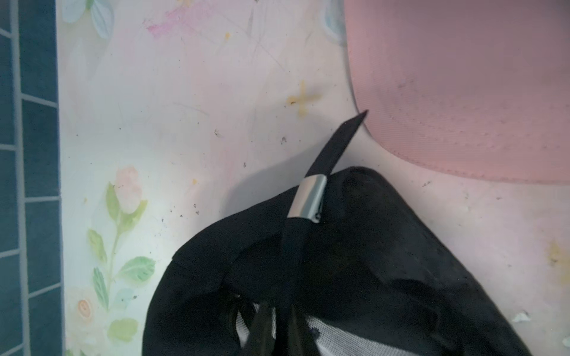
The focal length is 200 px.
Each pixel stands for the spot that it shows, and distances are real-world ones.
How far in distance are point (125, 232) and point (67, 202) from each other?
9.7cm

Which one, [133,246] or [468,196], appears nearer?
[468,196]

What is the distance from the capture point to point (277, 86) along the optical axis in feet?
0.480

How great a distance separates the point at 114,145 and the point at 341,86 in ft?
0.721

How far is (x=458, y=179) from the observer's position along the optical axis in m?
0.118

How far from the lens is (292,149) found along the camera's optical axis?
0.147m

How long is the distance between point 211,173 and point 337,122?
107 millimetres

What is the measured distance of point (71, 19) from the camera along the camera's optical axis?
207mm

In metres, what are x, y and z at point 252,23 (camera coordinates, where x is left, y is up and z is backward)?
(0.019, 0.117, -0.148)

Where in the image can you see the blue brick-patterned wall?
[31, 185]

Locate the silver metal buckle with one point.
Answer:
(306, 197)

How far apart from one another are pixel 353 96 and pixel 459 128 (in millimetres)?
60

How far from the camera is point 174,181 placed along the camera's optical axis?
182 mm

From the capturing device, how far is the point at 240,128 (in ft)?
0.519

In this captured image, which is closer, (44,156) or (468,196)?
(468,196)

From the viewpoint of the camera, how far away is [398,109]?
11.7 cm

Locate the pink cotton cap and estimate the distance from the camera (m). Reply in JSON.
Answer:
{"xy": [462, 93], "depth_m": 0.106}

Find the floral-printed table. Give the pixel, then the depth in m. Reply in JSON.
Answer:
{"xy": [185, 107], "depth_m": 0.172}

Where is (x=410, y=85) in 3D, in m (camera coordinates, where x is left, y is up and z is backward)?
(-0.076, 0.057, -0.114)

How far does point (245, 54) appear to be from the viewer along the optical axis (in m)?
0.152

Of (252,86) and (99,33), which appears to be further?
(99,33)
